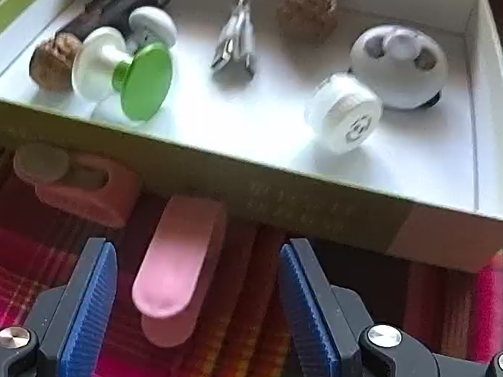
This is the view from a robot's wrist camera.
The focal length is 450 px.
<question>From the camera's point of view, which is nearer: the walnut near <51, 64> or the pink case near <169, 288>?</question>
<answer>the pink case</answer>
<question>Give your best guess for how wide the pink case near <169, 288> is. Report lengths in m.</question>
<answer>about 0.021 meters</answer>
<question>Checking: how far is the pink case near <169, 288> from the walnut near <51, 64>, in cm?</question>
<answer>about 12.1 centimeters</answer>
